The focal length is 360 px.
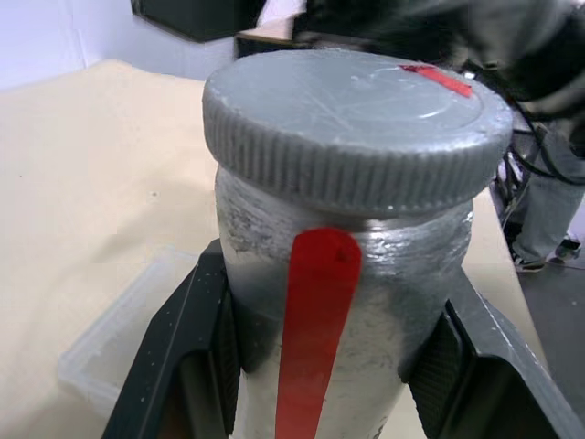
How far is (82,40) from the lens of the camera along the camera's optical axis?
66.0 centimetres

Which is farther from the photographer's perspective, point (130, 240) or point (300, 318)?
point (130, 240)

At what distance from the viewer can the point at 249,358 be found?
0.071m

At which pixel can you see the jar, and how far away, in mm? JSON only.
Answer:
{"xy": [322, 302], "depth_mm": 56}

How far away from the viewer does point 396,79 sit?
6.6 centimetres

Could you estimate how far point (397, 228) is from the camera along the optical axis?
0.173 feet

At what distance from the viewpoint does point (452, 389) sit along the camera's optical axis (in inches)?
2.44

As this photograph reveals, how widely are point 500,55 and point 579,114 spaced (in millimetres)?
80

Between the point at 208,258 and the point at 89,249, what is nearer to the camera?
the point at 208,258

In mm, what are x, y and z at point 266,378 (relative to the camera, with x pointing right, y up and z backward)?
(-5, -31, -70)

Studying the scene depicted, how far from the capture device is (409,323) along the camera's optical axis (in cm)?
6.0

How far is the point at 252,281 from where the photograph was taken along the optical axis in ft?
0.199

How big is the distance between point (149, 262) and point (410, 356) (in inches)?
10.39

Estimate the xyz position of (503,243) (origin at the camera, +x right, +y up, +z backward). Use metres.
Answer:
(0.201, -0.022, -0.341)

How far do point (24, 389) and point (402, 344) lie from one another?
0.229m

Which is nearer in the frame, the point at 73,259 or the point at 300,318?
the point at 300,318

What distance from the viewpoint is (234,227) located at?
5.9 cm

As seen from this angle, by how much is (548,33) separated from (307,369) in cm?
25.3
